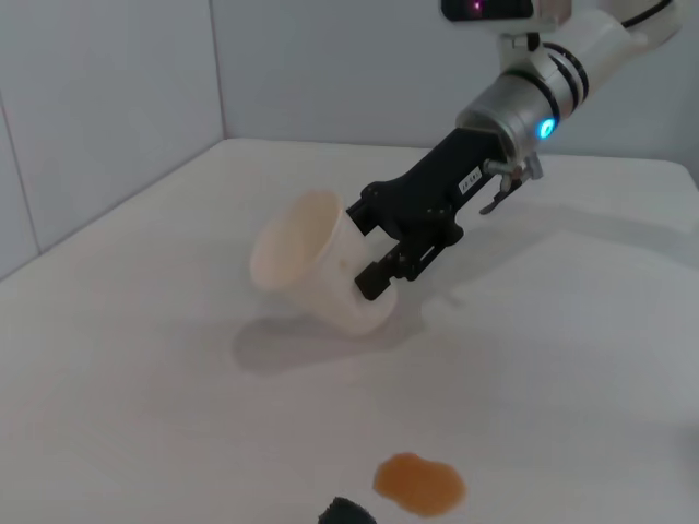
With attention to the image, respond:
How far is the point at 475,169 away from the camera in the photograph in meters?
0.43

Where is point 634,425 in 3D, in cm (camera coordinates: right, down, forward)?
(16.9, 9.3, 38.9)

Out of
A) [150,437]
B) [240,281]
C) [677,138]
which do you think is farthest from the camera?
[677,138]

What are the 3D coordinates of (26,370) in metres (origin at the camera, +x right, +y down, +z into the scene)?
(-0.208, 0.070, 0.442)

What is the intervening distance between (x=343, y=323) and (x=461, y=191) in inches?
4.56

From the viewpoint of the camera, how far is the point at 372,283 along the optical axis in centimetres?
42.1

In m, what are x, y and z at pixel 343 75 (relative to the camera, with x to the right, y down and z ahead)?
(0.002, -0.242, 0.852)

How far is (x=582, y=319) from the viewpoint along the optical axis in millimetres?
492

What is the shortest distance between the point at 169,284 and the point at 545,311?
0.978 feet

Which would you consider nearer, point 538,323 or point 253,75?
point 538,323

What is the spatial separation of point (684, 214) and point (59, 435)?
59.4 centimetres

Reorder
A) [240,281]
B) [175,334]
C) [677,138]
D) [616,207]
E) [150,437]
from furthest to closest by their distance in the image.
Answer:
[677,138] → [616,207] → [240,281] → [175,334] → [150,437]

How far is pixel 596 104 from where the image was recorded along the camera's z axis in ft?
2.65

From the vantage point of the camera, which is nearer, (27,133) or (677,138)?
(27,133)

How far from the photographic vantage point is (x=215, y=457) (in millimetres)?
368

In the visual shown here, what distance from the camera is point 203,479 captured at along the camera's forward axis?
35.4 cm

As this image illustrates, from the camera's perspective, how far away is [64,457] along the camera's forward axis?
0.37 m

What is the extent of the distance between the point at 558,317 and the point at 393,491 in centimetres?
21.7

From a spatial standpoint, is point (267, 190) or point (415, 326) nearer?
point (415, 326)

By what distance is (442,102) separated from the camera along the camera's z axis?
83.9 centimetres

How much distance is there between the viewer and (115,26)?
669mm

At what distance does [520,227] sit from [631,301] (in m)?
0.15

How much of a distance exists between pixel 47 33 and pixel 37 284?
21.9 centimetres
